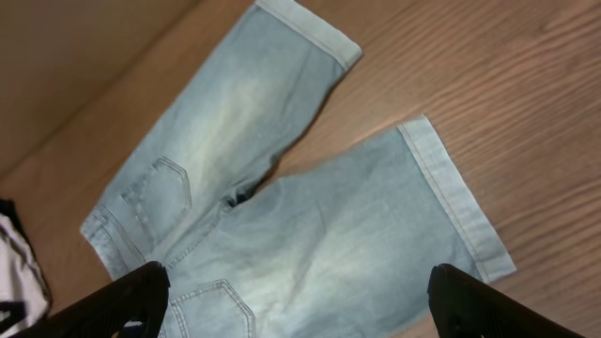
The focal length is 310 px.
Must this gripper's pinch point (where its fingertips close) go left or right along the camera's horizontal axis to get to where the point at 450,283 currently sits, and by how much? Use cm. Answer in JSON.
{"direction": "right", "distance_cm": 4.2}

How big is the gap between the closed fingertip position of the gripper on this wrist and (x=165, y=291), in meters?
0.041

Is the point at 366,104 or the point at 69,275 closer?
the point at 366,104

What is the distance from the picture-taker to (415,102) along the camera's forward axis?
378 millimetres

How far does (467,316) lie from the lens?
7.6 centimetres

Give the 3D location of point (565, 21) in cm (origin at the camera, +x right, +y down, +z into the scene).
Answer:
(29.3, -16.0, 33.0)

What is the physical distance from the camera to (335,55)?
42.9 centimetres

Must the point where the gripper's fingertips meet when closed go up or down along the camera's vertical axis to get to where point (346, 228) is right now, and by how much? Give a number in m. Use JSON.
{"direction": "down", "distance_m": 0.043}

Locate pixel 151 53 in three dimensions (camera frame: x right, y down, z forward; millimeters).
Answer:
(-276, -217, 572)

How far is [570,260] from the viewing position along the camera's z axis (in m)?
0.301

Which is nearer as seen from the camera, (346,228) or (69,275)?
(346,228)

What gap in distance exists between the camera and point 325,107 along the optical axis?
42.3cm

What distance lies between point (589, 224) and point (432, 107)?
7.62 inches

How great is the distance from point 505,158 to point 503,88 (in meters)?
0.080

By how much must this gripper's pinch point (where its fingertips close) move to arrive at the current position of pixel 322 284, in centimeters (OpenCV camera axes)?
(3.2, 11.6, 29.6)

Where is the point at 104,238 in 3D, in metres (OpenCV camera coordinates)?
(-0.351, 0.130, 0.549)

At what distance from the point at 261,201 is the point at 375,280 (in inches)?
7.29

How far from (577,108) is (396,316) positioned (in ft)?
0.976

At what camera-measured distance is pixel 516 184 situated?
32.6cm

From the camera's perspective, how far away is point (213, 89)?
50.3cm

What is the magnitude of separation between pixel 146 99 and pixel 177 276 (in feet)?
1.053

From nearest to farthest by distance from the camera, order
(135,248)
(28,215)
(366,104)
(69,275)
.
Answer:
(366,104), (135,248), (69,275), (28,215)

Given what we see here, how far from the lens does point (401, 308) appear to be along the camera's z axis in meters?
0.352

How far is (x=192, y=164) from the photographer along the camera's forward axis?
0.497 metres

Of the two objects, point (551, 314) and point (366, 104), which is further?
point (366, 104)

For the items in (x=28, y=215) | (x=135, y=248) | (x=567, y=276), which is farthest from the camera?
(x=28, y=215)

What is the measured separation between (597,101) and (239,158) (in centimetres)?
42.8
